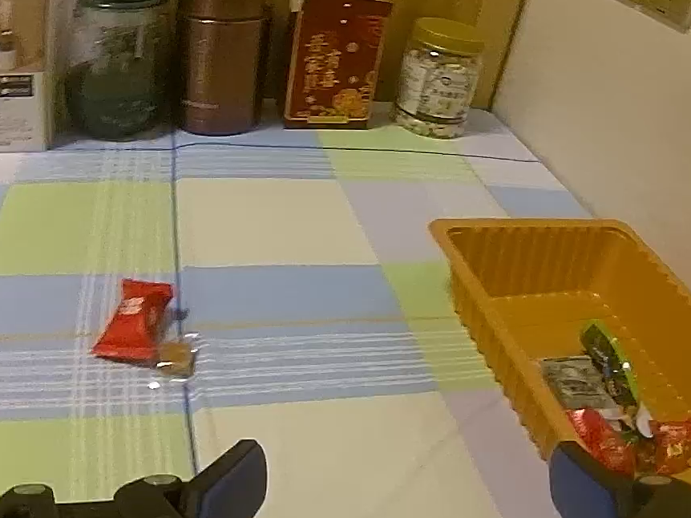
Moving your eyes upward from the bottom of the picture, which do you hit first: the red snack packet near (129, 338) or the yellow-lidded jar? the red snack packet
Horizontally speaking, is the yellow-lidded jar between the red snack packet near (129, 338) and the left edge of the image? no
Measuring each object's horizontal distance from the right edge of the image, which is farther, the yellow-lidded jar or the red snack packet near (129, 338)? the red snack packet
